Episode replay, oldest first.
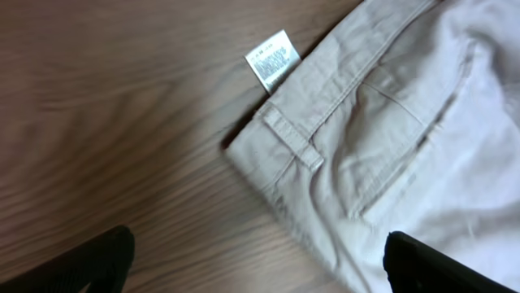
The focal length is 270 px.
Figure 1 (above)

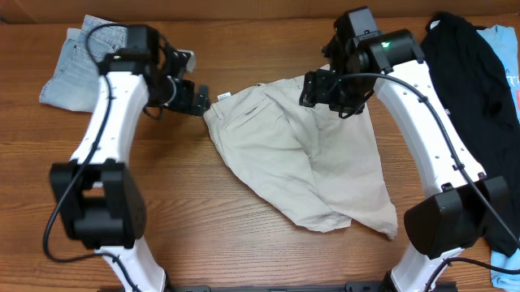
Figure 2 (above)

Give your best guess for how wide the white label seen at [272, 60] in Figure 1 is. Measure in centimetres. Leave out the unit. 3.8
